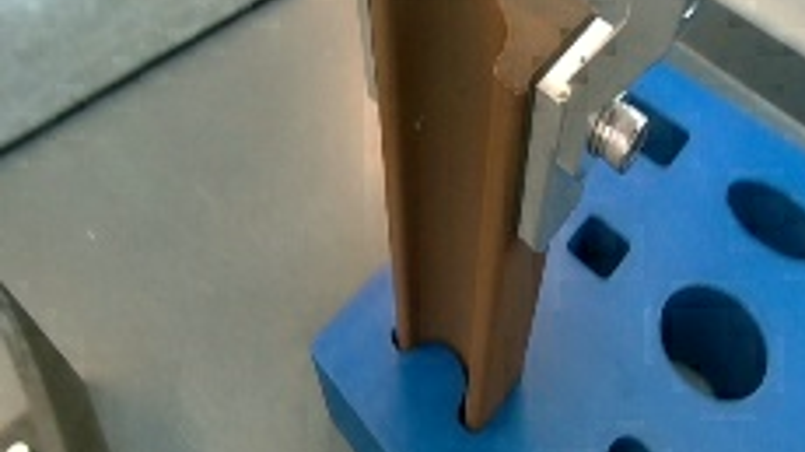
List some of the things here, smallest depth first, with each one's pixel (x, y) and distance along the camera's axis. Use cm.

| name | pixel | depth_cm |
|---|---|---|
| black plastic part | [600, 247] | 26.3 |
| black plastic part | [663, 141] | 29.7 |

